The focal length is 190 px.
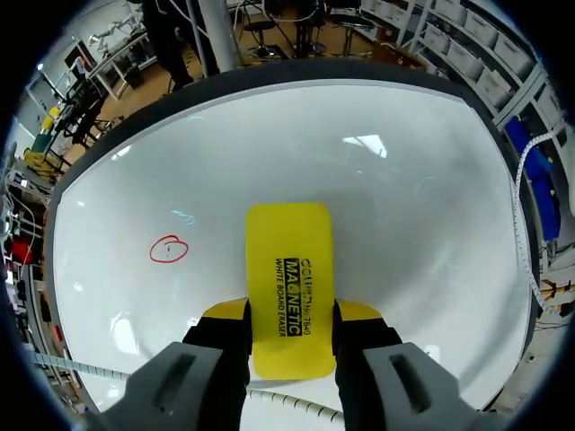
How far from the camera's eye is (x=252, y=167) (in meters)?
0.149

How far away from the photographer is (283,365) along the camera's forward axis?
0.264ft

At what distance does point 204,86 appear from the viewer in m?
0.193

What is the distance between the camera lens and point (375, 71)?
0.193 meters

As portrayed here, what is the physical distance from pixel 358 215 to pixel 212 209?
0.369 feet

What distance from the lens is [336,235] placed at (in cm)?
13.3

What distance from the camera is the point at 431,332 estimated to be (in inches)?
4.24

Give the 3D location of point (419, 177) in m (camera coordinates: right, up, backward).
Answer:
(0.118, 0.040, -0.144)

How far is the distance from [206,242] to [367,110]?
19.9cm

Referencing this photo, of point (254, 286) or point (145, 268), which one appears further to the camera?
point (145, 268)

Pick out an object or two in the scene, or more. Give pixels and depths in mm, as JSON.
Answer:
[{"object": "whiteboard", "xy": [413, 216], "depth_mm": 135}, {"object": "yellow eraser", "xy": [289, 270], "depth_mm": 91}]

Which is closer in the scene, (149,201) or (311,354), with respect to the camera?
(311,354)

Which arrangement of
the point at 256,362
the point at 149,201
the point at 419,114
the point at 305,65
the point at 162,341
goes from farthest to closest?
1. the point at 305,65
2. the point at 419,114
3. the point at 149,201
4. the point at 162,341
5. the point at 256,362

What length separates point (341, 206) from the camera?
5.45 inches

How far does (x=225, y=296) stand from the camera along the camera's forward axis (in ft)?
0.403

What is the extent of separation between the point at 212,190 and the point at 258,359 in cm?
12.7

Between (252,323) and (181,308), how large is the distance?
77mm

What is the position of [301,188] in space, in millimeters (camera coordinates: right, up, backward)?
(7, 24, -143)
